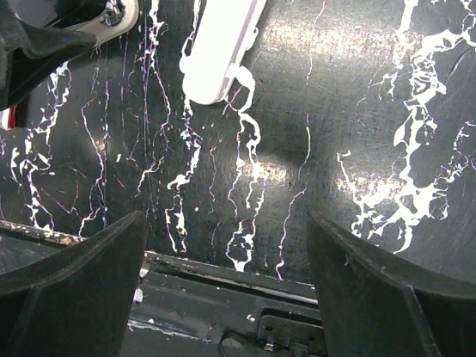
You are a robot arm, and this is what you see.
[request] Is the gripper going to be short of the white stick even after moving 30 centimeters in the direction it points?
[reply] No
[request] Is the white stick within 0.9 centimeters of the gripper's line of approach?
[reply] No
